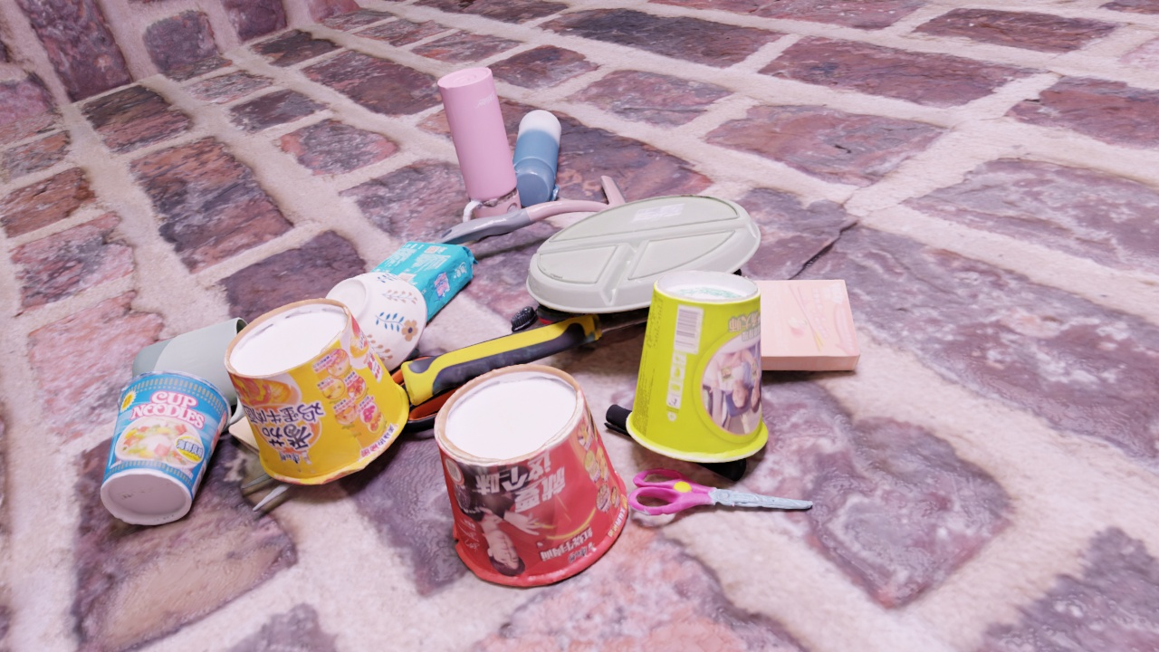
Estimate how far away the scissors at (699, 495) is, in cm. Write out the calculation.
Edge pixels: (628, 503), (813, 503)
Real size across the line of sight: about 13.6 cm
Size in the image = 813 - 628 = 185 px
Focal length: about 830 px
Depth = focal length * real size / size in the image = 830 * 13.6 / 185 = 61.0 cm
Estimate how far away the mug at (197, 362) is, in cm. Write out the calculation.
Edge pixels: (133, 377), (246, 323)
Real size across the line of sight: about 12.5 cm
Size in the image = sqrt((246 - 133)^2 + (377 - 323)^2) = 125 px
Depth = focal length * real size / size in the image = 830 * 12.5 / 125 = 83.0 cm
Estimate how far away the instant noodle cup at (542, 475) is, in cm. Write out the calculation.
Edge pixels: (531, 363), (529, 586)
Real size across the line of sight: about 16.4 cm
Size in the image = sqrt((531 - 529)^2 + (586 - 363)^2) = 223 px
Depth = focal length * real size / size in the image = 830 * 16.4 / 223 = 61.0 cm
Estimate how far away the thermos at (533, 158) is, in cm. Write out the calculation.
Edge pixels: (538, 109), (534, 204)
Real size across the line of sight: about 13.3 cm
Size in the image = sqrt((538 - 534)^2 + (204 - 109)^2) = 95 px
Depth = focal length * real size / size in the image = 830 * 13.3 / 95 = 116.2 cm
